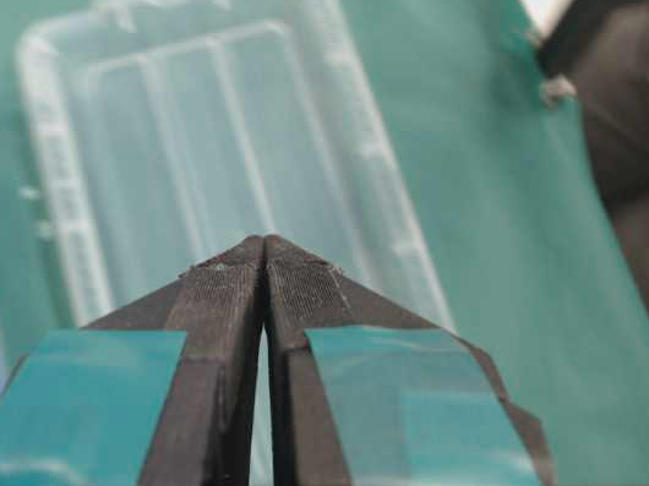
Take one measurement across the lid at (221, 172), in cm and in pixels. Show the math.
True size ≈ 20.2 cm
Endpoints: (50, 214), (386, 133)
Apparent size = sqrt((386 - 50)^2 + (214 - 133)^2) = 346 px
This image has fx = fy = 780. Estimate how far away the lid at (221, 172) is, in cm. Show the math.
Distance from the camera = focal length * true size / apparent size = 780 * 20.2 / 346 = 45.5 cm
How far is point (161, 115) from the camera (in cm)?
47.2
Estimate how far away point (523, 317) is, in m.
0.45
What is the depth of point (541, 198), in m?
0.46
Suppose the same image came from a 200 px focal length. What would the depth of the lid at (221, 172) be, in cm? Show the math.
Distance from the camera = focal length * true size / apparent size = 200 * 20.2 / 346 = 11.7 cm
